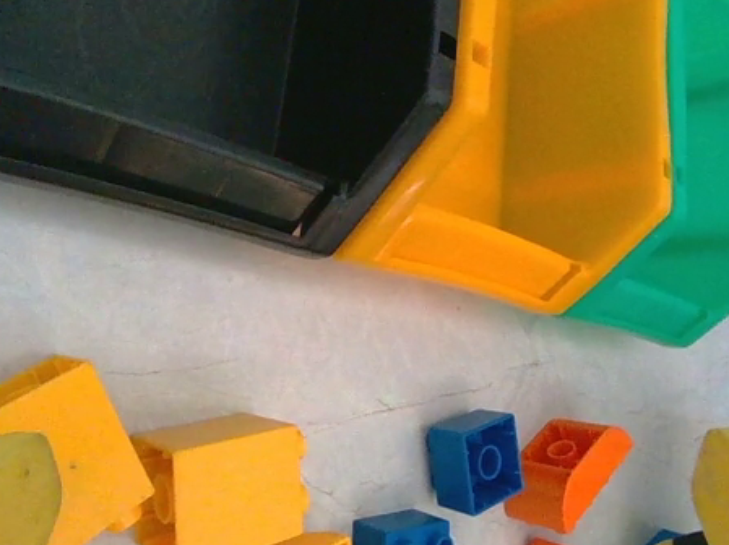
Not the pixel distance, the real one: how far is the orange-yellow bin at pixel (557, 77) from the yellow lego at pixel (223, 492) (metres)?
The distance from the orange-yellow bin at pixel (557, 77) to the yellow lego at pixel (223, 492) is 0.226 m.
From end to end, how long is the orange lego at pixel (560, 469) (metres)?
A ruler laid along the orange lego at pixel (560, 469) would read about 0.056 m.
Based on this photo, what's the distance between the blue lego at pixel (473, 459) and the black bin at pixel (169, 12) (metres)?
Taking depth into account, the blue lego at pixel (473, 459) and the black bin at pixel (169, 12) are 0.198 m apart.
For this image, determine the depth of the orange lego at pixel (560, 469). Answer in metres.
The camera is separated from the orange lego at pixel (560, 469) by 0.274 m.
